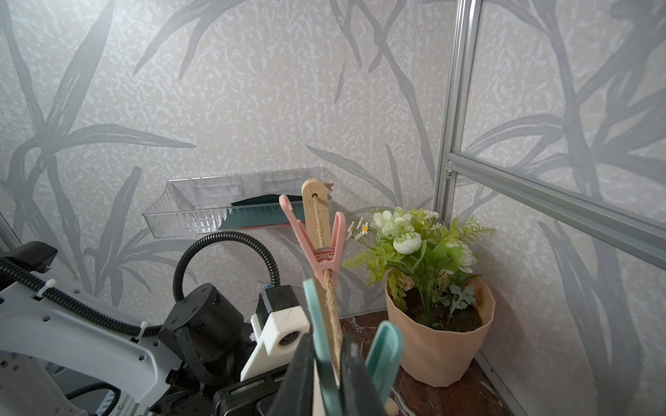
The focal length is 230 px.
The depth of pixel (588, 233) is 28.9 cm.
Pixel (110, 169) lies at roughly 49.6 cm from the camera.
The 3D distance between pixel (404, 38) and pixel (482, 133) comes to 23.6 cm.
